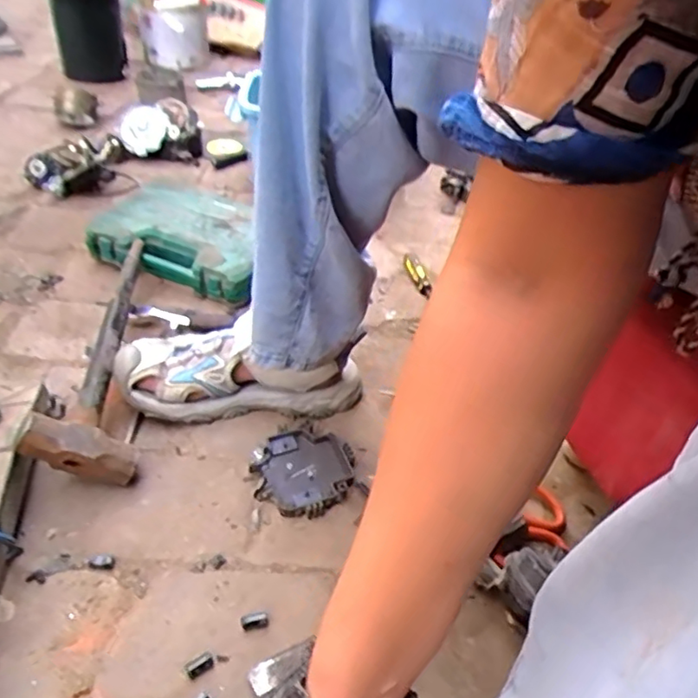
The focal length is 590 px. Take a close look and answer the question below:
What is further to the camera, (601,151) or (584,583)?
(584,583)

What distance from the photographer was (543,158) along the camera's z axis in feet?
0.703

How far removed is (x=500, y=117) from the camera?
22.0cm

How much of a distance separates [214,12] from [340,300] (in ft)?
4.271

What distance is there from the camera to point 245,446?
2.036 feet

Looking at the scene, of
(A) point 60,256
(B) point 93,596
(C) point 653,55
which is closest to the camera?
(C) point 653,55

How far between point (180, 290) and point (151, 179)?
0.300 meters

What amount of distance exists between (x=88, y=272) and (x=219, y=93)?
76.9cm

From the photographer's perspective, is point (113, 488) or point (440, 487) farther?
point (113, 488)

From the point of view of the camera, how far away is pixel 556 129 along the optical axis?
0.209m

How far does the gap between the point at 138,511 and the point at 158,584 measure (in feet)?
0.254

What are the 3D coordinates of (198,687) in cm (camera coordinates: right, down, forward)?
(-11.2, 25.2, 44.1)

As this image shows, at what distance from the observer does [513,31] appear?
210 millimetres

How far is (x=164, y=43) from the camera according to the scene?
4.446ft

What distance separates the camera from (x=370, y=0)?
34.5 cm

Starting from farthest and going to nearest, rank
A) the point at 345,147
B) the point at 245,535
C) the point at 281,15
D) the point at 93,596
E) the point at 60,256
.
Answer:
the point at 60,256
the point at 245,535
the point at 93,596
the point at 345,147
the point at 281,15

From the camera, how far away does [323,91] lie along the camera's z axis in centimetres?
39.1

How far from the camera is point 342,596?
11.35 inches

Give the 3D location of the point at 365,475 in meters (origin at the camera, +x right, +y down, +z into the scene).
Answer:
(0.016, 0.129, 0.603)

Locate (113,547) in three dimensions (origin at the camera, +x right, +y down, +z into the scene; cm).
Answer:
(-20.9, 17.6, 52.5)

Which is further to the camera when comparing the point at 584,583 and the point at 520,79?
the point at 584,583

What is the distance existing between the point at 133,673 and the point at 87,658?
39 millimetres

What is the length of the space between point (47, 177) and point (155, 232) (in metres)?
0.330
